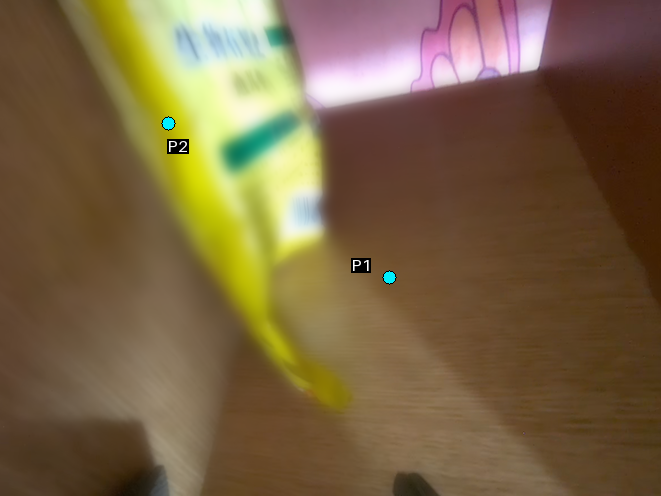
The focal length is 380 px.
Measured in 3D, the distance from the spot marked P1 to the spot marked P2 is 10.4cm.
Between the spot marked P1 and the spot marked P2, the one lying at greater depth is the spot marked P1.
